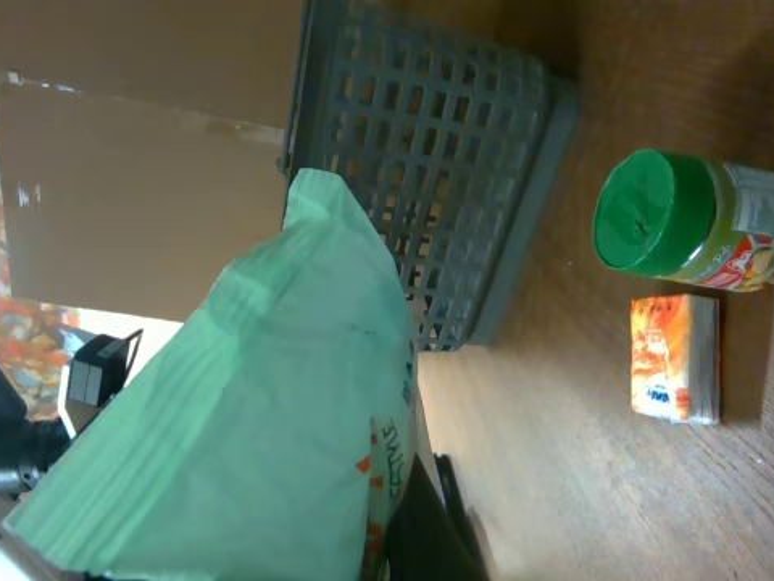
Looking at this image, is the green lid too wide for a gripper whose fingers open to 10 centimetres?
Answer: no
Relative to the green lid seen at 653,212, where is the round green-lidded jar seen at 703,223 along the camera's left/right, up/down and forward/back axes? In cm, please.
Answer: right 1.7 centimetres, down 0.7 centimetres and back 1.2 centimetres
